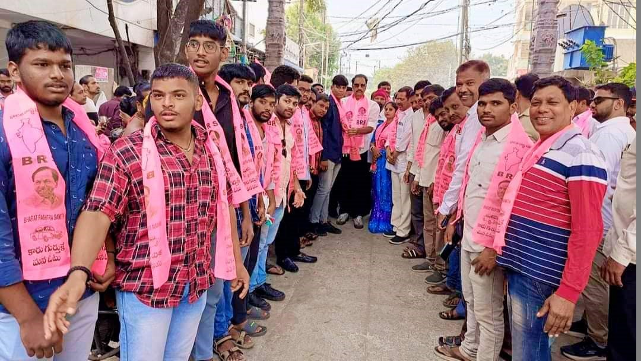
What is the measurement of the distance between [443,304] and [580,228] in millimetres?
2174

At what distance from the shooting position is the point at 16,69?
4.85 feet

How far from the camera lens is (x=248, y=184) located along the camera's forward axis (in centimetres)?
276

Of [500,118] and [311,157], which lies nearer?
[500,118]

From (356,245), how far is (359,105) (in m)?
2.10

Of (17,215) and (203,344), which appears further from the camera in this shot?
(203,344)

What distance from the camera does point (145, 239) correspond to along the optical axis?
169 cm

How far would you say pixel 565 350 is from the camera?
315cm

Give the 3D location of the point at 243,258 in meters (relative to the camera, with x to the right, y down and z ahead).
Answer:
(-0.54, 0.54, 2.93)

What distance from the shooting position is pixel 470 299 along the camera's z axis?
9.19 ft

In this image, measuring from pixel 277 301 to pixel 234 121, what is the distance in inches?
75.4

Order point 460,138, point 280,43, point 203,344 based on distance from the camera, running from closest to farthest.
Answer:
point 203,344
point 460,138
point 280,43

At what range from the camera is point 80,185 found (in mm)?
1598

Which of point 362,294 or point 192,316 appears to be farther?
point 362,294

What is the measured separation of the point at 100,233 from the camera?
157 centimetres

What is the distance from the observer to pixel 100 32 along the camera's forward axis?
9.70 meters

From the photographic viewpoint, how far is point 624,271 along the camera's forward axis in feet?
7.22

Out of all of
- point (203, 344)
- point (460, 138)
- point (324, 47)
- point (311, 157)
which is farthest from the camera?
point (324, 47)

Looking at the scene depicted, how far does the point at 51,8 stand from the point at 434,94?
24.9 feet

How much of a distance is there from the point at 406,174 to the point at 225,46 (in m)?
3.36

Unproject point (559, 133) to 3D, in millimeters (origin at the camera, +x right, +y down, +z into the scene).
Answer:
(1219, -240, 2135)

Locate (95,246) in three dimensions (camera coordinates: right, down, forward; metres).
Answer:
(-0.83, 0.24, 1.55)

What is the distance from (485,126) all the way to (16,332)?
8.48ft
